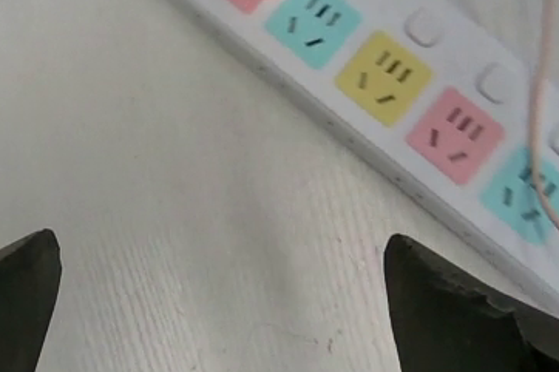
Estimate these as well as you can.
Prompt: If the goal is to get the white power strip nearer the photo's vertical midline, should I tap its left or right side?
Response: right

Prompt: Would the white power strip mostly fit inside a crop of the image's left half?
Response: no

